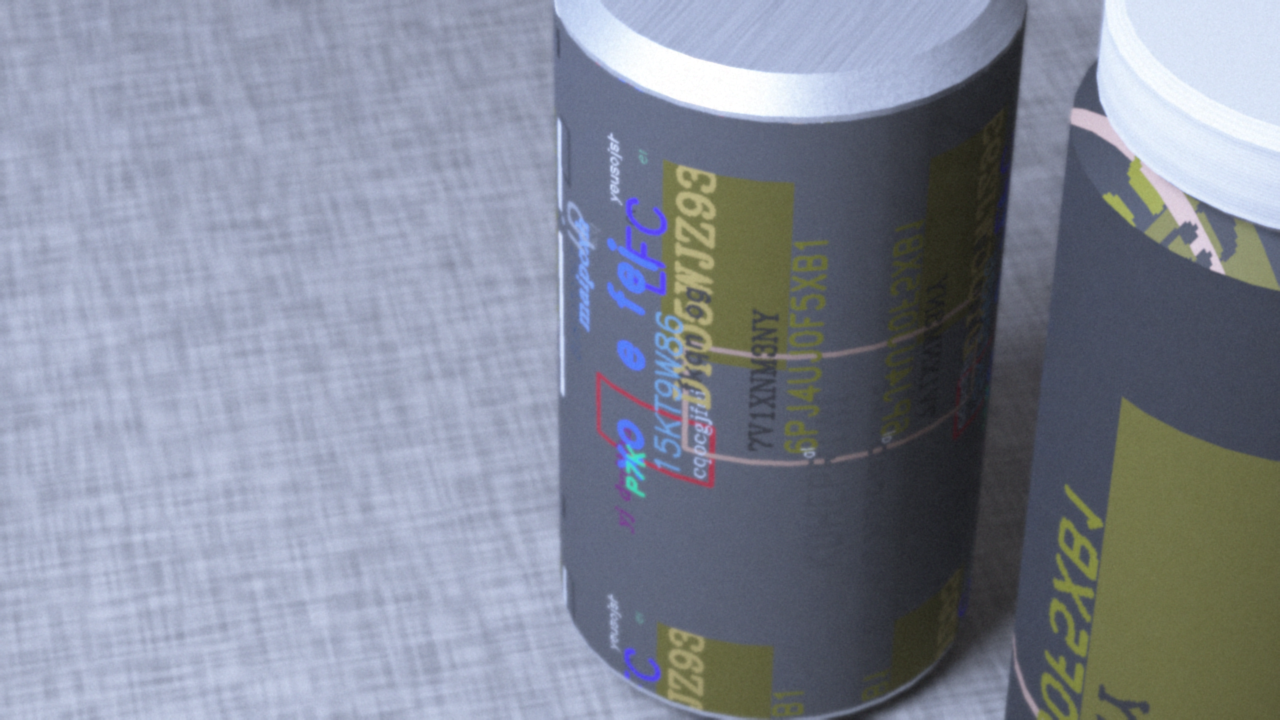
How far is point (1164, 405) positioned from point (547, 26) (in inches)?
10.49

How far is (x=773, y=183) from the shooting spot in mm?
434

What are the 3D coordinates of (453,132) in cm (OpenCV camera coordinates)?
(-3.6, -4.4, 62.6)

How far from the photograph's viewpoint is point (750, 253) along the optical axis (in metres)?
0.442

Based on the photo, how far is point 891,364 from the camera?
1.504 feet

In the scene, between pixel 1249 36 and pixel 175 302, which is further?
pixel 175 302

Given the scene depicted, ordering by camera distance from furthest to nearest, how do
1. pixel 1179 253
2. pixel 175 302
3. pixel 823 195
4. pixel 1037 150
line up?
pixel 1037 150
pixel 175 302
pixel 823 195
pixel 1179 253

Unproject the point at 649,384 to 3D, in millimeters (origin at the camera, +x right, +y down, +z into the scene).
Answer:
(1, 4, 464)

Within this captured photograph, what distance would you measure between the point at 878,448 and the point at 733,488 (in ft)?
0.071

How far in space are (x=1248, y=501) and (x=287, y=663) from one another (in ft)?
0.557

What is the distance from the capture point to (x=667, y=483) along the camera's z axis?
47.4cm

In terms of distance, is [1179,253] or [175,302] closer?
[1179,253]

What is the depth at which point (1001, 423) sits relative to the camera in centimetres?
56.1

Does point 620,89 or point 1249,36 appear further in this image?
point 620,89

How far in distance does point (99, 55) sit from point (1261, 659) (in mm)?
304

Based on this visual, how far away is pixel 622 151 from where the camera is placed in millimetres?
442

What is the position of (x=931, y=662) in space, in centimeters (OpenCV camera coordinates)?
(4.6, 4.7, 50.8)

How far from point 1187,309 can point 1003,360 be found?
17.2 centimetres

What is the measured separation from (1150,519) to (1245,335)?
36 millimetres

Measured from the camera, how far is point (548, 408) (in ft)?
1.848

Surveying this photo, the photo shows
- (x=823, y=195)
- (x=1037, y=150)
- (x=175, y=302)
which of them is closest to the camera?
(x=823, y=195)

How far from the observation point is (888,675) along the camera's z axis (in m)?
0.500

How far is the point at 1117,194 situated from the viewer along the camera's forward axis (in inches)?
15.97
